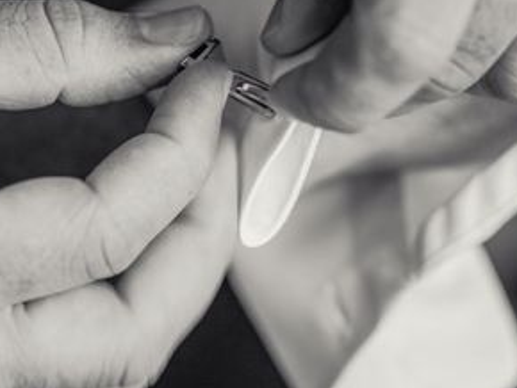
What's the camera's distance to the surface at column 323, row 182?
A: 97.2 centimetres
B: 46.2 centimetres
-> B: 46.2 centimetres
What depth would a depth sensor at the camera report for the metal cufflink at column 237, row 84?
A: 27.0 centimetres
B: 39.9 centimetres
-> B: 39.9 centimetres
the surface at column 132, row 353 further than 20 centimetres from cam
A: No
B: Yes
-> B: Yes
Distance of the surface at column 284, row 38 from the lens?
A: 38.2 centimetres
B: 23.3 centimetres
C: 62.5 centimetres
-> A: 38.2 centimetres
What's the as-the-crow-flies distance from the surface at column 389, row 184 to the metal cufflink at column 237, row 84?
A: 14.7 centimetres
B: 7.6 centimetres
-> B: 7.6 centimetres
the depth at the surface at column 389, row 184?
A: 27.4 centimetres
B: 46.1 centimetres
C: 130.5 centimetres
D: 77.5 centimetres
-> B: 46.1 centimetres
